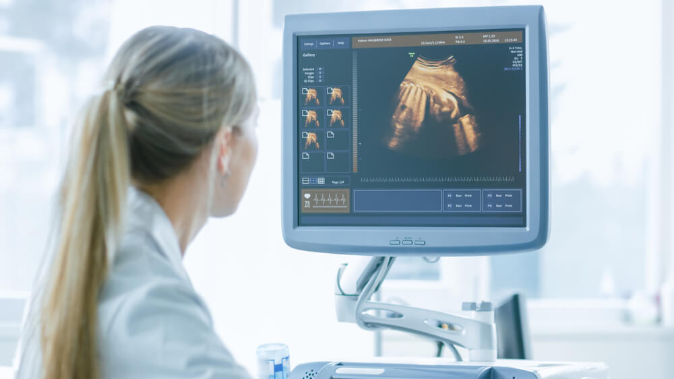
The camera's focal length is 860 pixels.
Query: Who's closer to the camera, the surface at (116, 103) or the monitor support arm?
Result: The surface at (116, 103)
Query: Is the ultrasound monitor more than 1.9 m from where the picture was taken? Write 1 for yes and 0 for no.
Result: 0
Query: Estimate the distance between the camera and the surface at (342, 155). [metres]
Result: About 1.32 m
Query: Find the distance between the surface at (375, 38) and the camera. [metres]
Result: About 1.31 m
